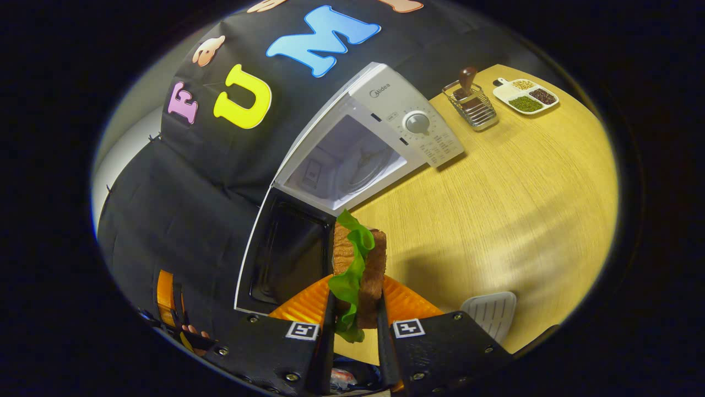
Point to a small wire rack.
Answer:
(474, 107)

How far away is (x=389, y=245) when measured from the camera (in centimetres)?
33.9

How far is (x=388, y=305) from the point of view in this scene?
0.090 metres

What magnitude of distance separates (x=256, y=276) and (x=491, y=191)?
1.397 ft

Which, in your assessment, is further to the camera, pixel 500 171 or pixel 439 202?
pixel 439 202

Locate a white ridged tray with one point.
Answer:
(490, 314)

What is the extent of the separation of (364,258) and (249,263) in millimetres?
255

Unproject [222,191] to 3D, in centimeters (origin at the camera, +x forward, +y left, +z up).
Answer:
(90.4, 83.5, 7.8)

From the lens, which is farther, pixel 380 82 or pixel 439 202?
pixel 439 202

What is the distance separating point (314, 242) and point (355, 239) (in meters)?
0.310

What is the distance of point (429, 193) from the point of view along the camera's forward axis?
322mm

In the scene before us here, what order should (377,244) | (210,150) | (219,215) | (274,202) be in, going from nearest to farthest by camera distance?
(377,244) < (274,202) < (210,150) < (219,215)

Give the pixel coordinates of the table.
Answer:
[512,187]

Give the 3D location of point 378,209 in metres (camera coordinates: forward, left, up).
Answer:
(0.419, -0.059, -0.018)

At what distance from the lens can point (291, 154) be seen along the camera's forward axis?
1.080 feet

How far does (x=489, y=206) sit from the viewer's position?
0.214 meters

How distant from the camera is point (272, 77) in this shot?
459 mm

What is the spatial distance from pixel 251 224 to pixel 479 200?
1228 millimetres

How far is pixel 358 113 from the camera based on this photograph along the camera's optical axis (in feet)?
0.822

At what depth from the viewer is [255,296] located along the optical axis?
22.6 centimetres

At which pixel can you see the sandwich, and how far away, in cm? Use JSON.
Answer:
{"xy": [358, 263], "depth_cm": 10.5}

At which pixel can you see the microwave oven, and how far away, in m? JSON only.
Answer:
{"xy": [407, 119], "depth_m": 0.244}
